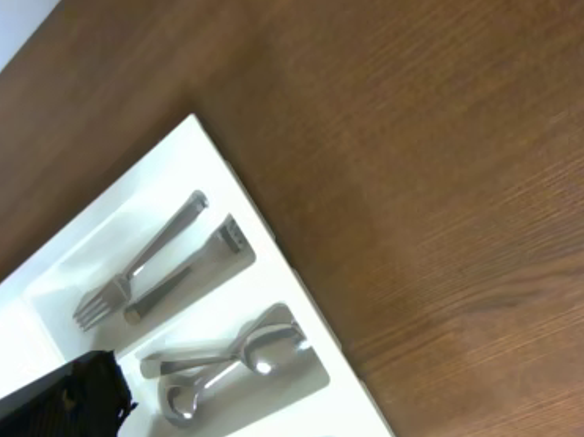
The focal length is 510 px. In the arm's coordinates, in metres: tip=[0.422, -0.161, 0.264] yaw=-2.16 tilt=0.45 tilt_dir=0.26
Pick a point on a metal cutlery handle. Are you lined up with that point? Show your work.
Metal cutlery handle: pixel (189, 209)
Where the gripper would land: (501, 194)
Offset right in the picture ≈ -0.253 m
Offset up in the picture ≈ -0.026 m
Picture right, in the arm's axes = (cos(yaw), sin(yaw)) = (cos(-2.16), sin(-2.16)) = (-0.556, -0.831)
Picture up, in the arm's axes = (-sin(yaw), cos(yaw)) = (0.831, -0.556)
Move = offset right × picture right + offset up × picture up = -0.253 × (-0.556, -0.831) + (-0.026) × (0.831, -0.556) = (0.119, 0.225) m
Goal = tip + move = (0.422, -0.161) + (0.119, 0.225) = (0.541, 0.064) m
Distance to move = √(0.119² + 0.225²) = 0.255 m
Lined up (within 0.02 m)? 0.255 ≥ 0.02, so no
